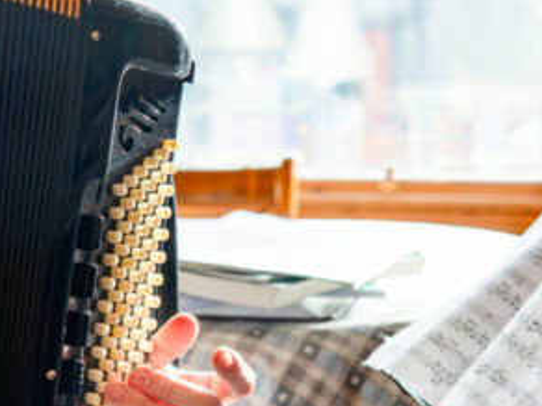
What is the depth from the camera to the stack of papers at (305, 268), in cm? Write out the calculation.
Opposite edges: (179, 262), (422, 269)
True size across the line of sight ≈ 27.4 cm
Apparent size = √((422 - 179)² + (269 - 262)²) = 243 px
Focal length ≈ 1320 px
Distance from the camera = focal length × true size / apparent size = 1320 × 27.4 / 243 = 148.8 cm
